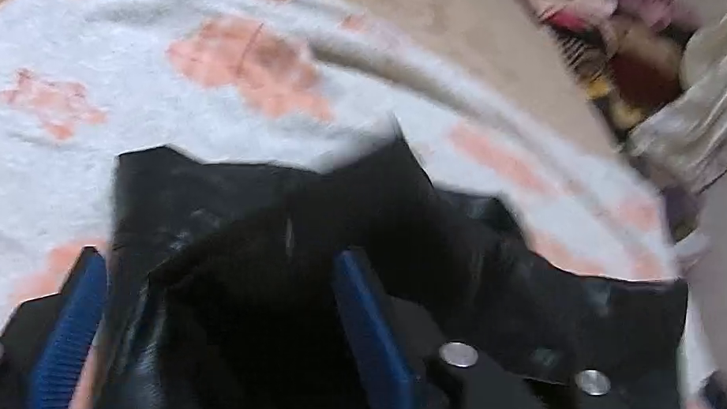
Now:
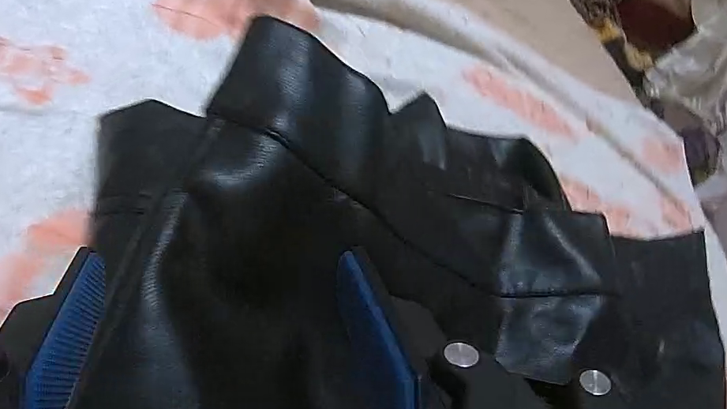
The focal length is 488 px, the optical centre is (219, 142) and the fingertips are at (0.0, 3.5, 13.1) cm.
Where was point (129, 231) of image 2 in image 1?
[143, 265]
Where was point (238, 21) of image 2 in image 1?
[244, 72]
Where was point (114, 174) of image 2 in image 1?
[131, 213]
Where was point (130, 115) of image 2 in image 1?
[145, 158]
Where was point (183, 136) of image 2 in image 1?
[193, 182]
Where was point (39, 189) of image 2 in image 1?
[62, 218]
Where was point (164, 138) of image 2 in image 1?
[176, 183]
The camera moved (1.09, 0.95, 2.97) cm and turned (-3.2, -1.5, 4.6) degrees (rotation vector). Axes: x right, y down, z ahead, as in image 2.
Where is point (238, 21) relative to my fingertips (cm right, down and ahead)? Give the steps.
Match in image 1: (244, 72)
Lens distortion: too large to triangulate
Depth by eye ~ 34.6 cm
Right of the camera = (x - centre x) * depth / focal length = (238 - 219) * 34.6 / 488 = 1.3 cm
Down from the camera = (y - centre y) * depth / focal length = (21 - 142) * 34.6 / 488 = -8.6 cm
Offset = (right, down, depth) - fingertips = (1.3, -8.6, 34.6) - (0.0, 3.5, 13.1) = (1.3, -12.1, 21.5) cm
Would closing now pinch that exact spot? no
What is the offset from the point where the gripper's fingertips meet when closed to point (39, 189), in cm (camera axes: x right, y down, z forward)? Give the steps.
Match in image 1: (62, 218)
Lens distortion: small
Without the rotation = (62, 218) rotated by (3.2, 1.5, -4.6) degrees = (83, 201)
Shift in x = 83 - 39 = 44 px
Pixels from centre = 83 - 219 = -136 px
Depth = (focal length * move right - pixels from centre * move ahead) / shift = (488 * 1.09 - (-136) * 2.97) / 44 = (531.92 - (-403.92)) / 44 = 935.84 / 44 = 21.3 cm
Right of the camera ~ -8.3 cm
Down from the camera ~ 2.2 cm
Offset = (right, down, depth) - fingertips = (-8.3, 2.2, 21.3) - (0.0, 3.5, 13.1) = (-8.3, -1.3, 8.2) cm
Would closing now pinch that exact spot? no
